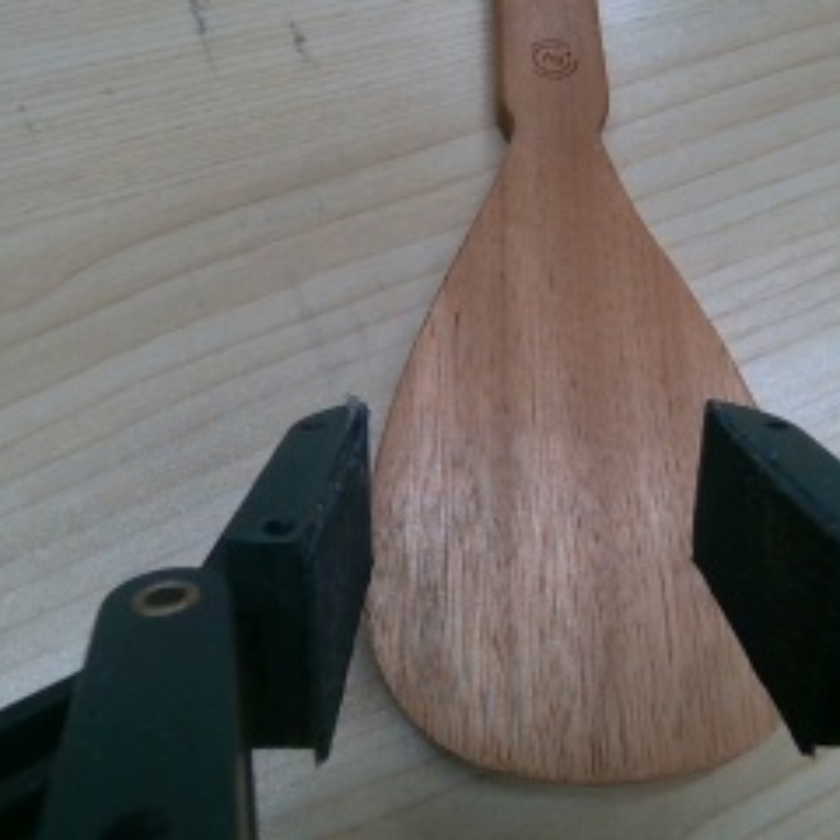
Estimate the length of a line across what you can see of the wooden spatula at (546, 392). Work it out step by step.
True size ~ 6.4 cm
Endpoints: (393, 406), (735, 376)
Size in the image = sqrt((735 - 393)**2 + (406 - 376)**2) = 343 px
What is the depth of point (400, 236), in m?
0.16
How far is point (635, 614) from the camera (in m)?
0.12
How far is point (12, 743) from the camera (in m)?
0.06
